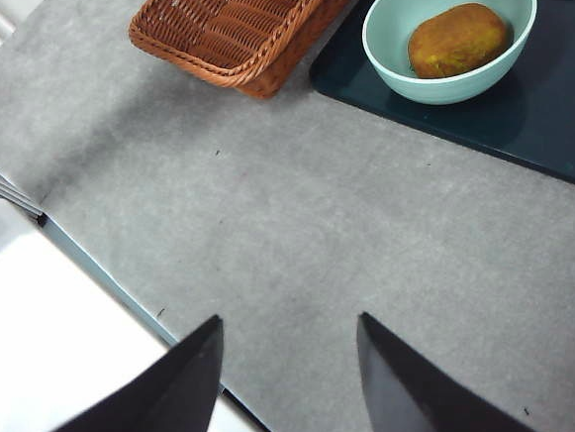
Input: Starting from the middle of the photo, should the arm slide left or right to touch the dark tray at (533, 121)?
Output: right
Input: Was the camera aimed too far right to have the dark tray at (533, 121) centred?
Output: no
Input: Which way should a virtual pan shift the view, left or right, so that the bowl at (404, 5) drifts toward the edge?
Output: left
Input: Suppose a robot must pull the bowl at (404, 5), not push it, so it ends up further off-centre in the image. Which side of the bowl at (404, 5) should the gripper hold, left or right?
Output: right
